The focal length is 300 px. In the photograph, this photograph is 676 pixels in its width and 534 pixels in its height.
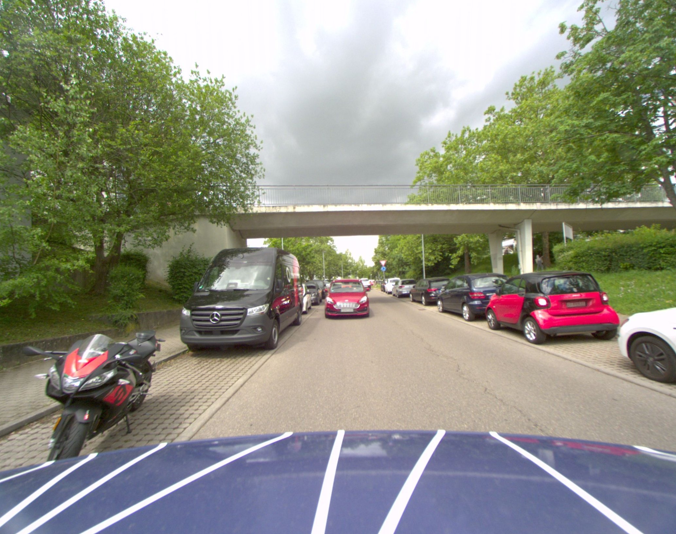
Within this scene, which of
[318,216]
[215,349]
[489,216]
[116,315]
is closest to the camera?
[215,349]

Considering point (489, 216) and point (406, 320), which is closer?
point (406, 320)

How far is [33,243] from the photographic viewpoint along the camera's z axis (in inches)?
243

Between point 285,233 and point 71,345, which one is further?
point 285,233

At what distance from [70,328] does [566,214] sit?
81.7 ft

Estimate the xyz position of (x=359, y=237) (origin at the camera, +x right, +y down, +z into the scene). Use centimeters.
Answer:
(158, -217, 2174)

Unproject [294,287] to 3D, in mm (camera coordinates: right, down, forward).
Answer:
(-1434, 686, 9696)

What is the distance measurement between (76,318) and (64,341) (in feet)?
7.06

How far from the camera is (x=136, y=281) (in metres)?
9.55

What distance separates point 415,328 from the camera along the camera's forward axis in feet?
31.8

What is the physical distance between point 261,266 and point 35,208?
17.3 feet

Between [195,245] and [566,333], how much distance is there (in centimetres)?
1635

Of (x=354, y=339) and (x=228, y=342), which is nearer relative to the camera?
(x=228, y=342)

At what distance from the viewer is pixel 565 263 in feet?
45.4

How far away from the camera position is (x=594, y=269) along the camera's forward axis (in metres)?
12.2

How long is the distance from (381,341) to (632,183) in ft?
37.5

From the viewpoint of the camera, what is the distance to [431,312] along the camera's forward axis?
13648 millimetres

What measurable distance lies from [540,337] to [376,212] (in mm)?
12288

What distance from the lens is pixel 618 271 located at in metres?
11.2

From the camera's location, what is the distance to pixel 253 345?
596cm

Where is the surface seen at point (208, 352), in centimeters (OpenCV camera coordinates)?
(-255, 168, 579)

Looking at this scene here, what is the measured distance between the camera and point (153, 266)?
16025mm

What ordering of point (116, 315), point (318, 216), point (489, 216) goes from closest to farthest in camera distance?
point (116, 315) < point (318, 216) < point (489, 216)
